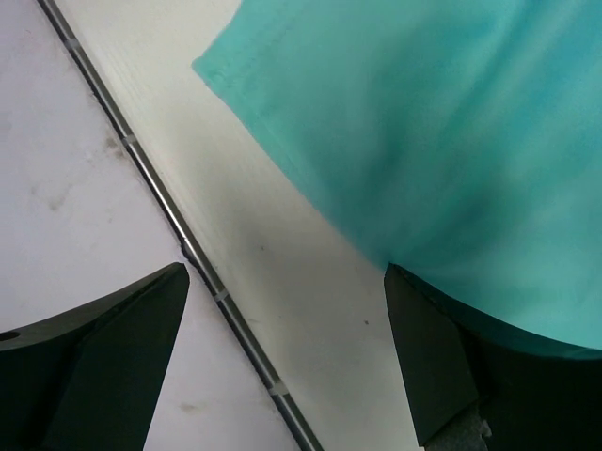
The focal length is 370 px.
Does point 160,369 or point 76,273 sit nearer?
point 160,369

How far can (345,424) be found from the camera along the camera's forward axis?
201mm

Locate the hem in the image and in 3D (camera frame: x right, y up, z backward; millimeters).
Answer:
[282,132], at (-8, 41, -151)

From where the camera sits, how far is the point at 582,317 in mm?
130

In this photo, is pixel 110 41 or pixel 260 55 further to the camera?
pixel 110 41

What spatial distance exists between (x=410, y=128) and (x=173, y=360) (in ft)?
0.673

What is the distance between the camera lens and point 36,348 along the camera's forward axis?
0.065 m

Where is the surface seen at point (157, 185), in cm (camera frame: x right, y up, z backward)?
(-7.5, 2.4, -19.0)

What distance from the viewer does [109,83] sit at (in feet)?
0.591

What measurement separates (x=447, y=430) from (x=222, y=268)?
0.135 meters

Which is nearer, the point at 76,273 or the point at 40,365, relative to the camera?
the point at 40,365

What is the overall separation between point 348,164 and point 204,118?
69mm

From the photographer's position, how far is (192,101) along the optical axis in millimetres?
164

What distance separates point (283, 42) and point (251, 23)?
15 mm

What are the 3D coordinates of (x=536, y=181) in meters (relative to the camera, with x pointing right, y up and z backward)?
(0.077, 0.016, -0.120)

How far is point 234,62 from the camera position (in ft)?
0.487

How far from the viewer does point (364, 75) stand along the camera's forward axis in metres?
0.130

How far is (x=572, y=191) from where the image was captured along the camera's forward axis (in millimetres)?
117
